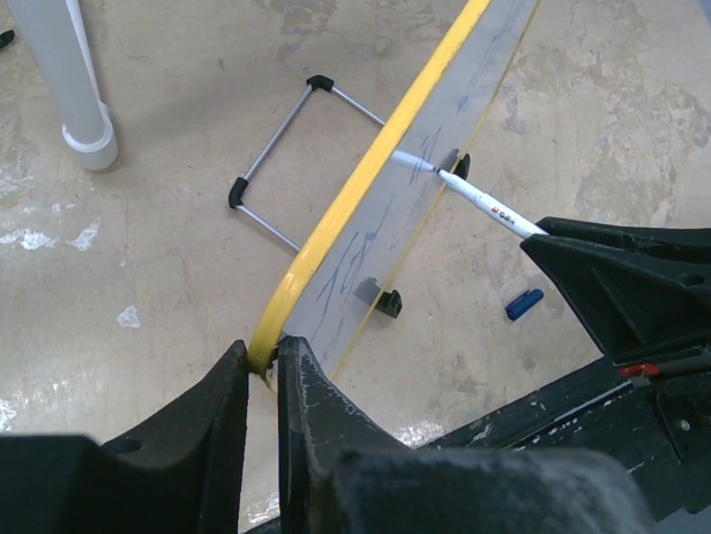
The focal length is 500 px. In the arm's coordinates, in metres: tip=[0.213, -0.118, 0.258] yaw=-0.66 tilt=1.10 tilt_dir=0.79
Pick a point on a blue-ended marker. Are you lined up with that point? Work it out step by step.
Blue-ended marker: at (530, 297)
Where the gripper would land, going straight down: (271, 343)
Error right in the image: about 0.291 m
Error up in the image: about 0.067 m
Image right, in the arm's axes = (cos(yaw), sin(yaw)) = (cos(-0.66), sin(-0.66)) = (0.790, -0.613)
Image up, in the arm's axes = (-sin(yaw), cos(yaw)) = (0.613, 0.790)
Move = error right * image right + error up * image up = 0.291 * (0.790, -0.613) + 0.067 * (0.613, 0.790) = (0.271, -0.125) m
Target = tip + move = (0.213, -0.118) + (0.271, -0.125) = (0.484, -0.243) m
Distance to move = sqrt(0.271^2 + (-0.125)^2) = 0.298 m
Lined up (within 0.02 m)? 0.298 >= 0.02, so no
